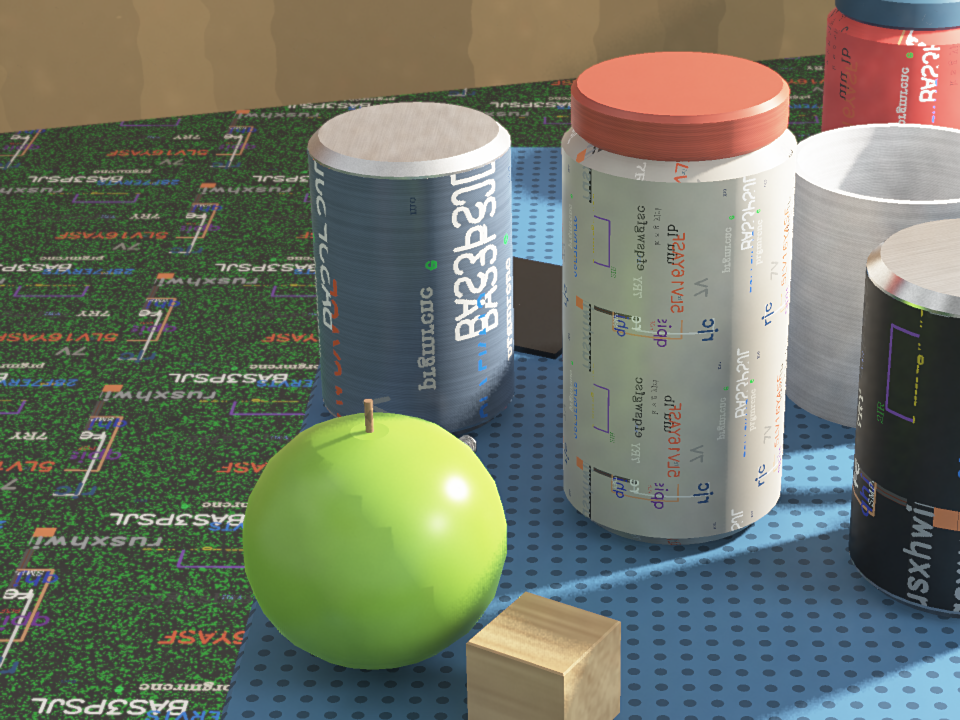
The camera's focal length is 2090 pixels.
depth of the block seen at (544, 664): 59 centimetres
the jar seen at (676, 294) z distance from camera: 66 centimetres
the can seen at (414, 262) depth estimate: 74 centimetres
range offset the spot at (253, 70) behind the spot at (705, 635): 321 centimetres
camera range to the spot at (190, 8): 379 centimetres
